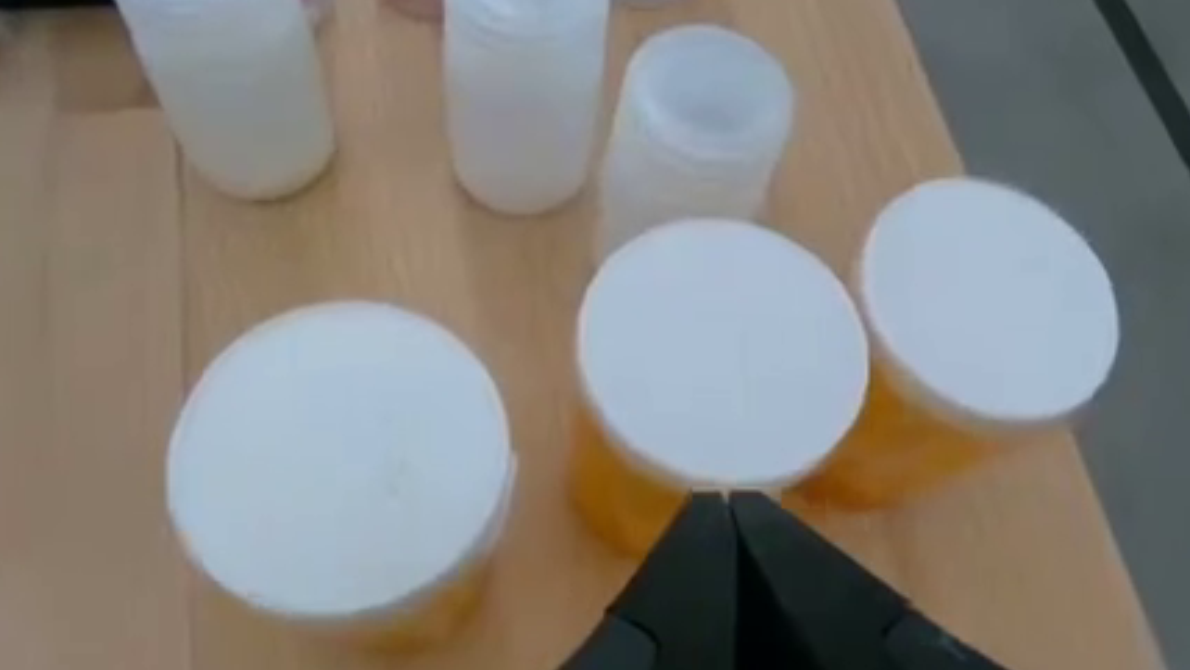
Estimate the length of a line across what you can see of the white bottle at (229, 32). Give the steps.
Real size ~ 3.3 cm
Opposite edges: (143, 65), (302, 5)
Size in the image = sqrt((302 - 143)**2 + (65 - 5)**2) = 170 px
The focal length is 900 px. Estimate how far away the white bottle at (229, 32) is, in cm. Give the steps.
Depth = focal length * real size / size in the image = 900 * 3.3 / 170 = 17.5 cm
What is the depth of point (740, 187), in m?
0.171
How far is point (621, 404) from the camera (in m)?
0.131
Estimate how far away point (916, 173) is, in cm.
23.3
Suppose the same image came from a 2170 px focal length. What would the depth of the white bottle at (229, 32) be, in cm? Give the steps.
Depth = focal length * real size / size in the image = 2170 * 3.3 / 170 = 42.1 cm
